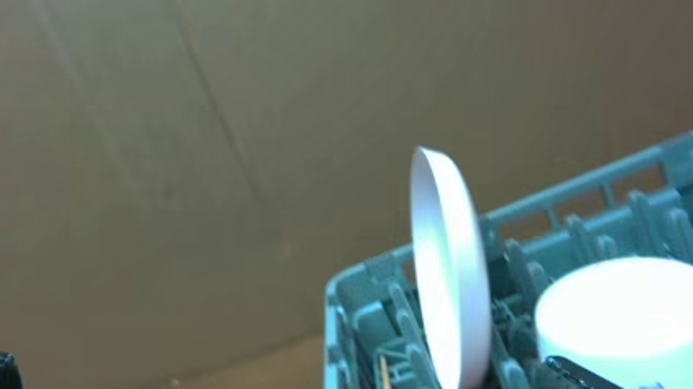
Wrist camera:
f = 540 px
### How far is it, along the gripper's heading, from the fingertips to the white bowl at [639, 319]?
161 mm

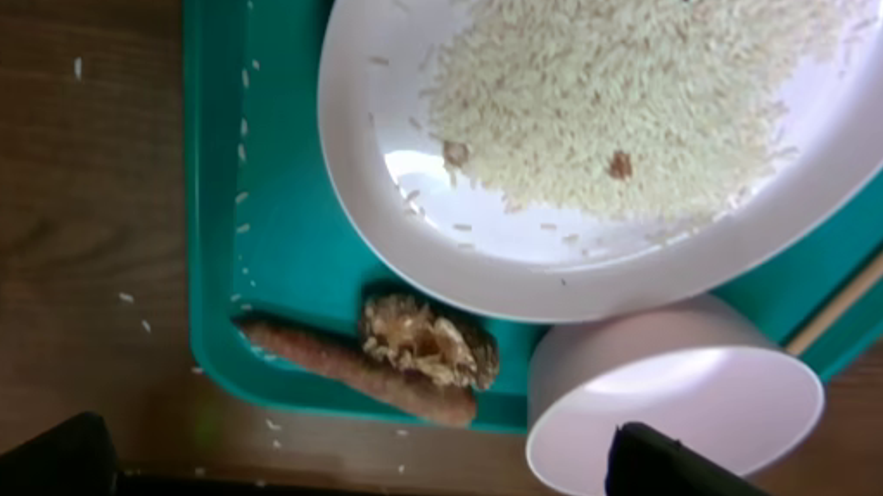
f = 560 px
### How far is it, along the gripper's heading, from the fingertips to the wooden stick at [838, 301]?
144 mm

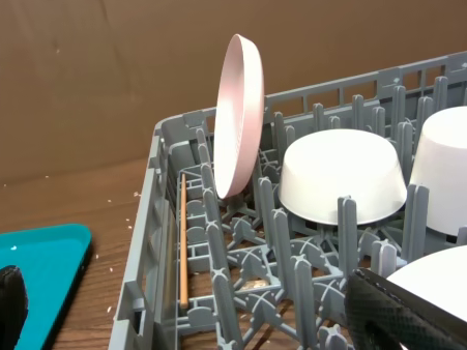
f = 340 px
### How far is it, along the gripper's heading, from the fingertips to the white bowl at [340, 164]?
195 mm

